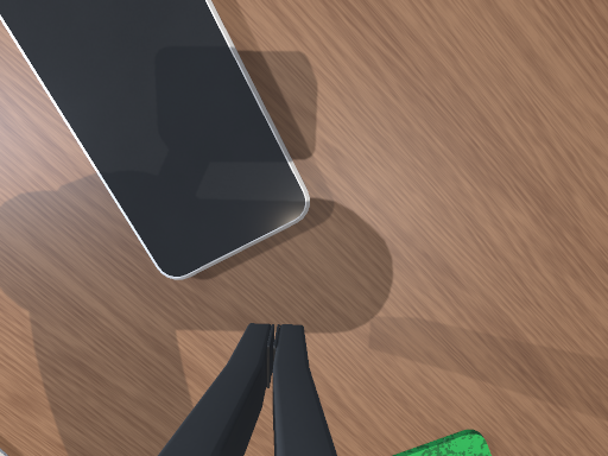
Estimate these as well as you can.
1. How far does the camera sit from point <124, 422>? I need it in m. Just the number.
0.158
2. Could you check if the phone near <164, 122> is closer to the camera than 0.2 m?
yes
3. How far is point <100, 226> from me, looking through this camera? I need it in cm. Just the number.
13.8
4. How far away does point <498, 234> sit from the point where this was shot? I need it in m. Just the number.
0.140
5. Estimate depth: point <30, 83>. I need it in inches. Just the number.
5.0
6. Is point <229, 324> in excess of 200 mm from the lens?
no
